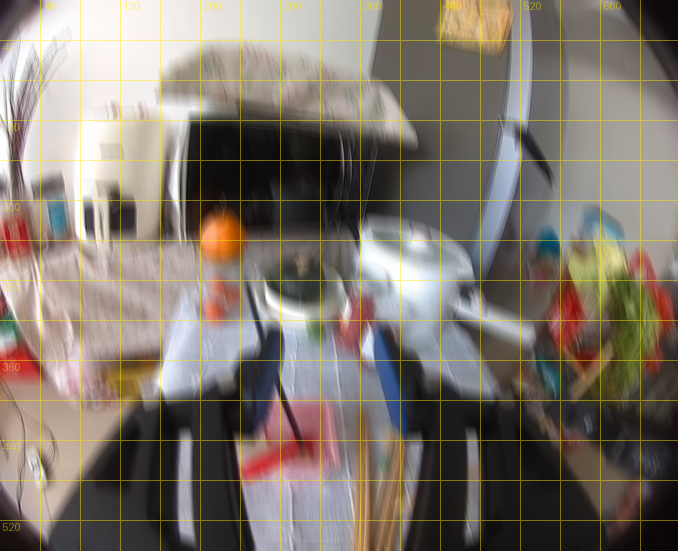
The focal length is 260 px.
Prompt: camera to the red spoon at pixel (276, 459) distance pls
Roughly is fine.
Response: 17 centimeters

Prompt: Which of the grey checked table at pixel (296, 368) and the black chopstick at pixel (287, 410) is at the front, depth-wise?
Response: the black chopstick

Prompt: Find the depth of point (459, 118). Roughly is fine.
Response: 55 centimeters

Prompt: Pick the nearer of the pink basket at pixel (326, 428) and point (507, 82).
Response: the pink basket at pixel (326, 428)

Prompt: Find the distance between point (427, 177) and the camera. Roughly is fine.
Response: 68 centimeters

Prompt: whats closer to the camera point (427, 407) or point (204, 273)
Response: point (427, 407)

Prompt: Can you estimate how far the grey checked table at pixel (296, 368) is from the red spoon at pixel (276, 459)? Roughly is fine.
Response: 22 centimeters

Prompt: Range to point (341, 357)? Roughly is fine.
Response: 43 centimeters

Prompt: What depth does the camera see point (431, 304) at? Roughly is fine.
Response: 42 centimeters

